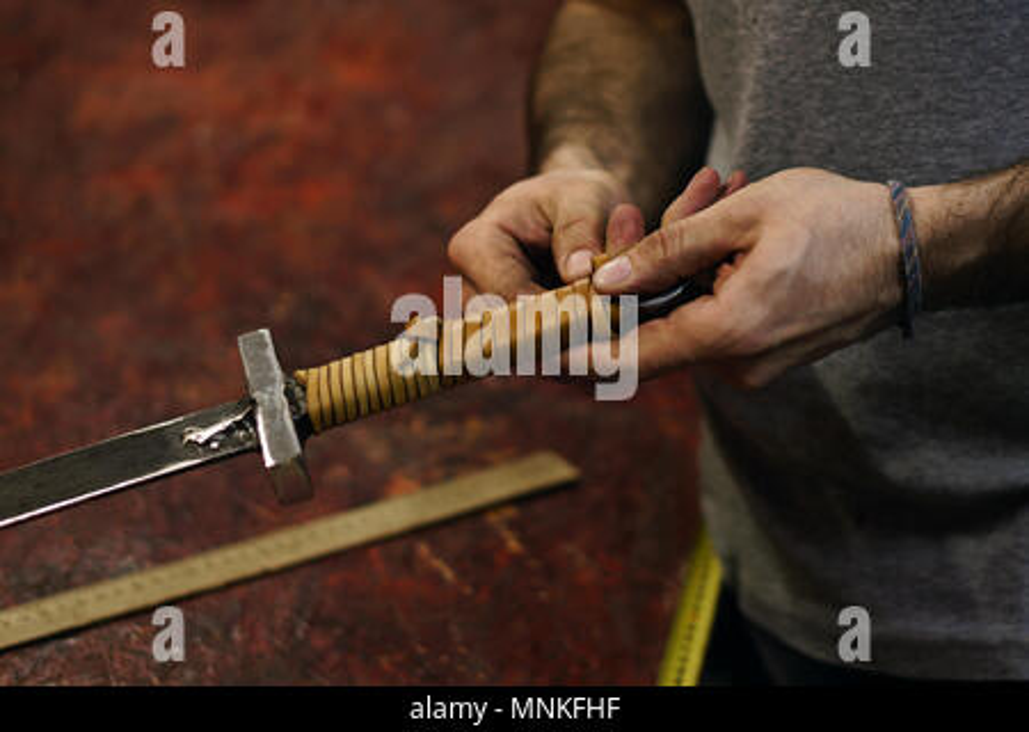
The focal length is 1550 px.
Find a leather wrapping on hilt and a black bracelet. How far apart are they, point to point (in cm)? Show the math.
Leather wrapping on hilt: pixel (442, 355), depth ~ 66.2 cm
Black bracelet: pixel (906, 257), depth ~ 66.1 cm
Offset in the image plane ~ 20.2 cm
Depth offset = 66.2 - 66.1 = 0.1 cm
Straight-line distance = sqrt(offset in the image plane**2 + depth offset**2) = sqrt(20.2**2 + 0.1**2) = 20.2 cm
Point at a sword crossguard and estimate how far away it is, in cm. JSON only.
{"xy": [275, 419], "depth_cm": 64.3}
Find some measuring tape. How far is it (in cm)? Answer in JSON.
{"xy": [694, 616], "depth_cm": 87.7}
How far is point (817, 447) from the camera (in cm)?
82.0
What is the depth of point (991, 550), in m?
0.796
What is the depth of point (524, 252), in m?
0.769
